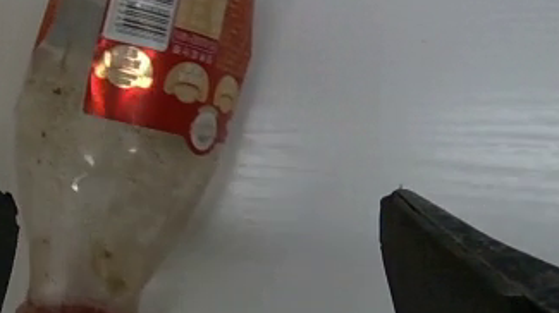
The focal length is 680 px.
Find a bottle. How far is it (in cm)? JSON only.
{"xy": [140, 57], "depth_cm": 18.6}
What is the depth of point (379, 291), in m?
0.223
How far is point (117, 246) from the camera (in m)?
0.198
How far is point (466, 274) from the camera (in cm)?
10.1
